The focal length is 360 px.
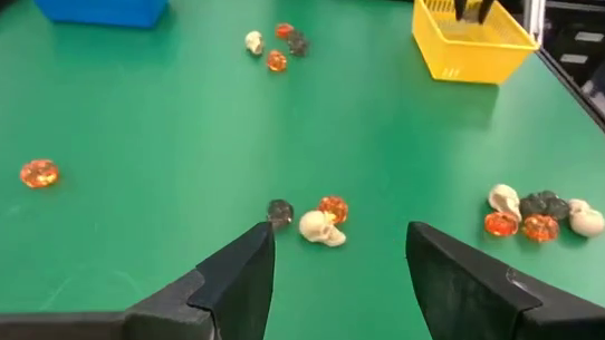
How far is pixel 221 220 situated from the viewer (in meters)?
0.264

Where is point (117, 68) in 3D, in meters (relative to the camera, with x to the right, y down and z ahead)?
(-0.200, -0.110, 0.394)

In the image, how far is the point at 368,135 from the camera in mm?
355

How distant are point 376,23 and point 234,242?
52.2 centimetres

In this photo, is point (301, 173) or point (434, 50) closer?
point (301, 173)

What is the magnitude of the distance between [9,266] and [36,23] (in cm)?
35.4

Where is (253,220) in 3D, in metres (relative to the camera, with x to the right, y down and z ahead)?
(-0.036, 0.037, 0.267)

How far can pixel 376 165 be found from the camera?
325 millimetres

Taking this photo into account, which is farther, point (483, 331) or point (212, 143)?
point (212, 143)

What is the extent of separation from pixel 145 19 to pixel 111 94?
14.0 cm

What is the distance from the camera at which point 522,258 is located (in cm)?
26.4

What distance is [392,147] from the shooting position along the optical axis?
346 millimetres

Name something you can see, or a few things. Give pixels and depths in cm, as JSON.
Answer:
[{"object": "whitish skull", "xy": [323, 230], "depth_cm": 25.5}]

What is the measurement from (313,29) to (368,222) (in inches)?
12.94

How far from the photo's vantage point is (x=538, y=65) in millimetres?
501

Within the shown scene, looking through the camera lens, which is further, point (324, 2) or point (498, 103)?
point (324, 2)

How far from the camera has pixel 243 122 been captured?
35.2 cm

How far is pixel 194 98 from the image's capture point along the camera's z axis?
0.372 meters
